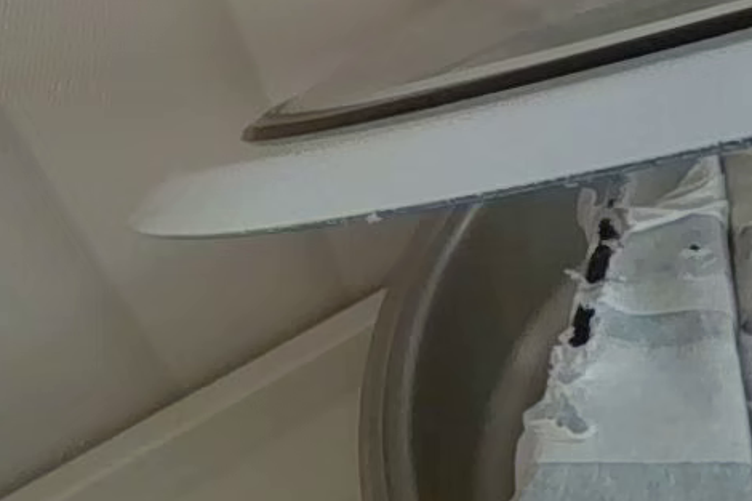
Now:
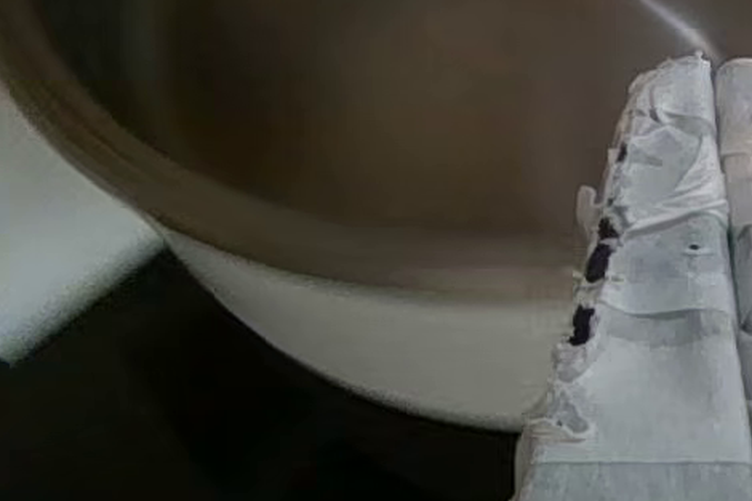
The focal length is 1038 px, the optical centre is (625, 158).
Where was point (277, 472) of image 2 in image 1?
out of view
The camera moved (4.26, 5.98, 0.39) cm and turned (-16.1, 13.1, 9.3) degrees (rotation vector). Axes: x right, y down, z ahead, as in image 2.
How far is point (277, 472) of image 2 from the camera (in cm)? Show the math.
In image 1: out of view, so can't triangulate
Depth ≈ 29.7 cm
